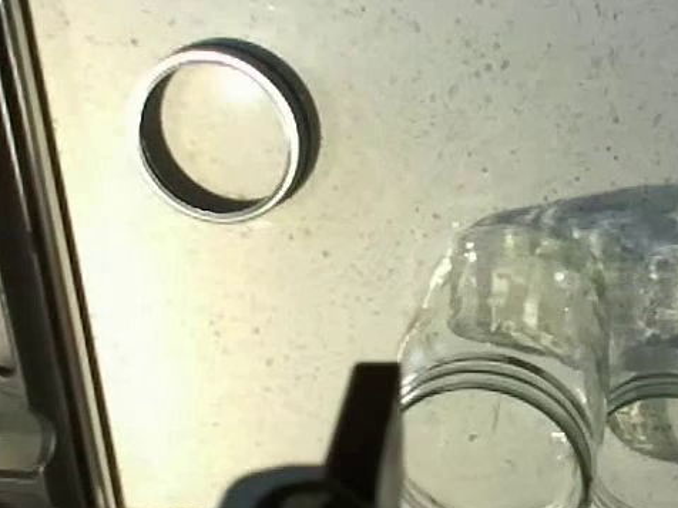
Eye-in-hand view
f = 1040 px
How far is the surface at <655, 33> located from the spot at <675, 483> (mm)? 242
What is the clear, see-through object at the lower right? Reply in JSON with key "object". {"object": "glass jar"}
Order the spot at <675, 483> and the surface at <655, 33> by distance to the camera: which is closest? surface at <655, 33>
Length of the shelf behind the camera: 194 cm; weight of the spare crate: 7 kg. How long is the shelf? 194 cm
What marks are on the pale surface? small dark specks
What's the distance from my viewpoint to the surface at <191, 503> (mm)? 628
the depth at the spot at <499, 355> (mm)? 392
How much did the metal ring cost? The photo can't tell me what the ring cost.
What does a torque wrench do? It tightens a bolt or nut to a chosen torque.
